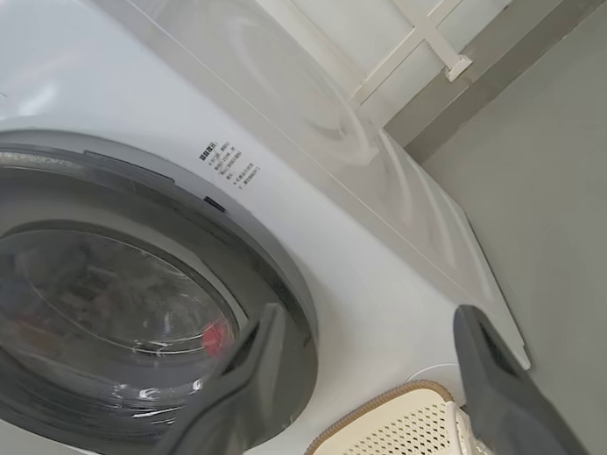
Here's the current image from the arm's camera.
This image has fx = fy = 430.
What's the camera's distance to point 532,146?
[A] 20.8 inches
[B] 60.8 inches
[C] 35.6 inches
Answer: [C]
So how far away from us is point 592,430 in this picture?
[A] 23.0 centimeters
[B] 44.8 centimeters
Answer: [B]
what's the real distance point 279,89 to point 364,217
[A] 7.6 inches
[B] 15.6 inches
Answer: [A]
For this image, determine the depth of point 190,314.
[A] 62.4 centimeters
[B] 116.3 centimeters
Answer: [A]
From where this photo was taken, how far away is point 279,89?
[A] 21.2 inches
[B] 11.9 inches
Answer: [A]
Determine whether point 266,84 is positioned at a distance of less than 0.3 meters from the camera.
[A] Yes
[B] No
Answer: [B]
